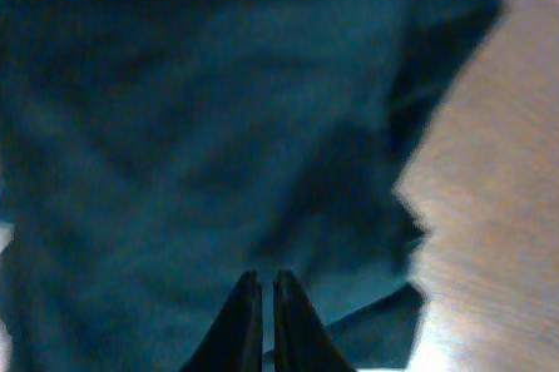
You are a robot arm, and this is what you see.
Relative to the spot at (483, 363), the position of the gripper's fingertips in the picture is higher.
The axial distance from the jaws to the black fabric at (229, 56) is 10.3 cm.
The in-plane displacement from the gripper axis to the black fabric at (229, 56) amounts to 1.7 cm to the left and 3.0 cm up.
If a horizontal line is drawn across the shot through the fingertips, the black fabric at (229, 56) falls above it.
